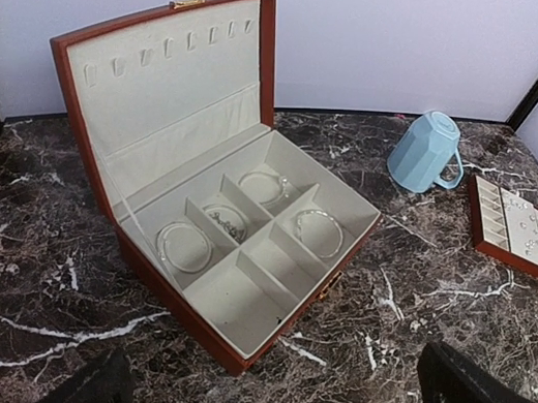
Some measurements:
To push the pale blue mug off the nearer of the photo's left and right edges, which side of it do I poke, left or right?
left

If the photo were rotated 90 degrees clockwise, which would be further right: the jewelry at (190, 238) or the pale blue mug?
the pale blue mug

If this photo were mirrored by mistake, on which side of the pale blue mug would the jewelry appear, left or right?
right

